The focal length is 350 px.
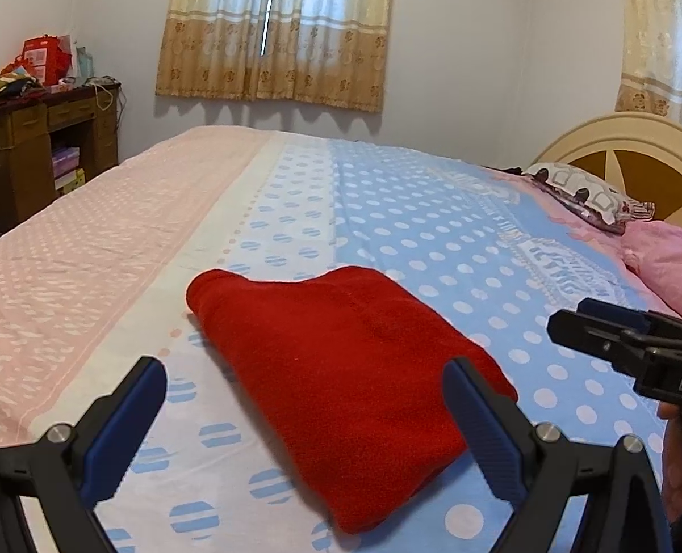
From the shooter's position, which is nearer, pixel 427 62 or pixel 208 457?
pixel 208 457

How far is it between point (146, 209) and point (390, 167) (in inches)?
32.83

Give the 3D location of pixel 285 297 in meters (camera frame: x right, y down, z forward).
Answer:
(-0.052, 0.020, 0.324)

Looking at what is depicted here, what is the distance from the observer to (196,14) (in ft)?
5.323

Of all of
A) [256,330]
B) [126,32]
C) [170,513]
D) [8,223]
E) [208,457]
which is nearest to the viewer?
[170,513]

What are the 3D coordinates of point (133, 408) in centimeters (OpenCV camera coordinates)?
(-5.5, 3.7, 7.7)

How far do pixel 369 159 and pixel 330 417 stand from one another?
1128mm

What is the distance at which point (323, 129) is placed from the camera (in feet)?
7.209

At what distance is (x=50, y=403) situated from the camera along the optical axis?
0.187 metres

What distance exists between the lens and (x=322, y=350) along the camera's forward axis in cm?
25.9

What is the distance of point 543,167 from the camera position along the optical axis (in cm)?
135.5

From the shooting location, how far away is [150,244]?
442 mm

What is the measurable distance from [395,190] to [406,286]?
45.2 centimetres

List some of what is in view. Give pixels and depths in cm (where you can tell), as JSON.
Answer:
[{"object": "cluttered wooden desk", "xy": [28, 148], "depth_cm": 106.4}, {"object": "cream headboard", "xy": [641, 159]}, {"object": "red knit garment", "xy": [346, 341], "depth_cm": 27.9}, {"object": "bed sheet", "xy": [56, 301], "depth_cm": 28.6}]

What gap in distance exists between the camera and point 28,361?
0.209 meters

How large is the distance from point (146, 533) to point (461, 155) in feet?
8.550

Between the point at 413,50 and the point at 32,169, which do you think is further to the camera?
the point at 413,50

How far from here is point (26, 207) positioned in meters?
1.154
